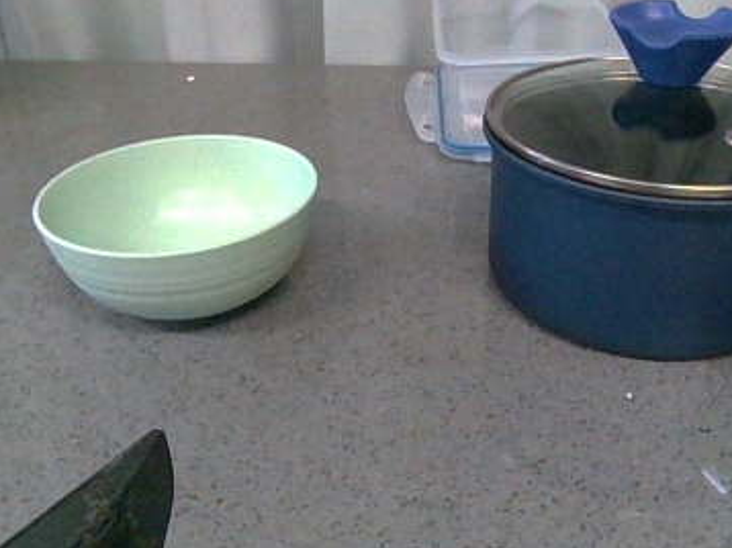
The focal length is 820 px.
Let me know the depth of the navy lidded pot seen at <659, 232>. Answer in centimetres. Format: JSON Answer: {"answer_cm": 31.8}
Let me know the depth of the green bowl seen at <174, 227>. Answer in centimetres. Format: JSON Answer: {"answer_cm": 45.4}
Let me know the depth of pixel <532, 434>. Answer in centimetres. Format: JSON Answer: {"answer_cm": 32.0}
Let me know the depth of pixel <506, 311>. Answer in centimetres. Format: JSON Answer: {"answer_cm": 39.5}
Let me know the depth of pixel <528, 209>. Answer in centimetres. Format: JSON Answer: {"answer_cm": 35.6}
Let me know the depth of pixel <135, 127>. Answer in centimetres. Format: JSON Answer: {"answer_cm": 64.0}
